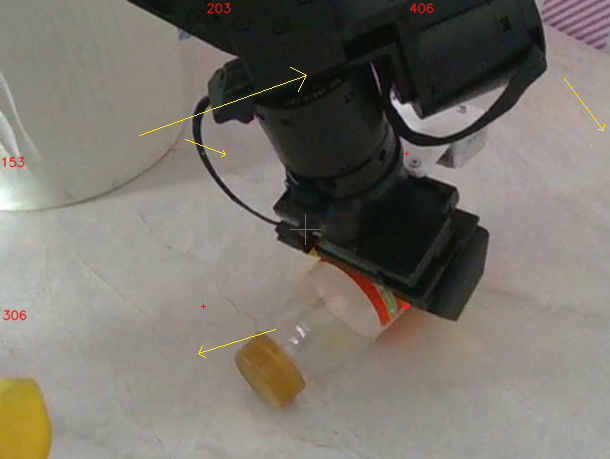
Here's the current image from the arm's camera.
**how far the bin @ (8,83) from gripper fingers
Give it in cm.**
~38.2 cm

